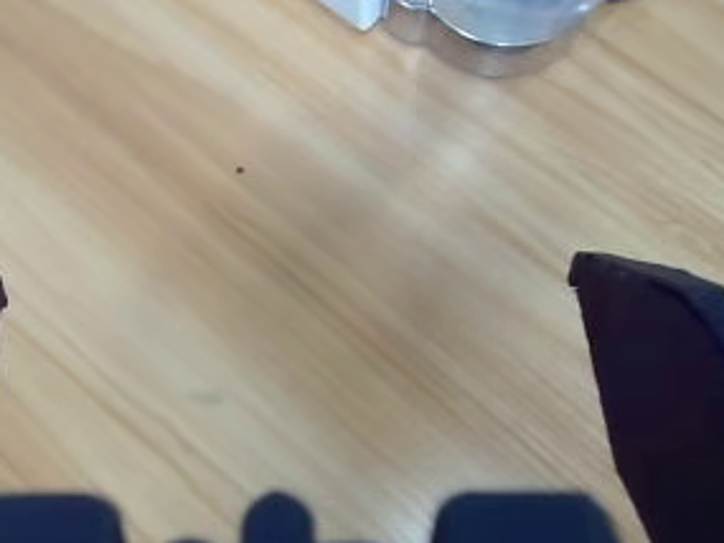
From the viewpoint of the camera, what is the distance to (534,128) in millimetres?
304

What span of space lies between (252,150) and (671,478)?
0.767ft

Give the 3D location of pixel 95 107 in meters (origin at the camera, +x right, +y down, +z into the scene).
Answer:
(-0.111, -0.068, 0.307)

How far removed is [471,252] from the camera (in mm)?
294

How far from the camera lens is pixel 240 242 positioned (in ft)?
0.97

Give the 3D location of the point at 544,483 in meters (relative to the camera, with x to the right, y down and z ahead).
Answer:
(0.065, 0.077, 0.277)

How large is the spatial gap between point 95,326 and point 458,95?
0.17 m

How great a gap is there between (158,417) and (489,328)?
13.0 cm

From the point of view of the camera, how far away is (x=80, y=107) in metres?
0.31

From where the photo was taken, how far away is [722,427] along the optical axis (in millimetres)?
88

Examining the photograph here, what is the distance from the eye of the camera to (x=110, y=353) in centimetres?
28.6

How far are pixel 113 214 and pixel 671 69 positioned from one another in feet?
0.73

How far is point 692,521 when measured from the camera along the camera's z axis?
9.2cm

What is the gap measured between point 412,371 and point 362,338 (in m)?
0.02

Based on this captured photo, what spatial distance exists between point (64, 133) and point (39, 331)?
0.08 meters

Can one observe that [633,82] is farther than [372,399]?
Yes

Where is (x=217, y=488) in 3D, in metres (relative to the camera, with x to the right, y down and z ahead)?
(-0.054, 0.082, 0.275)

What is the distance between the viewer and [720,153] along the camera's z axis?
301 mm

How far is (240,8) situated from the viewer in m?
0.32
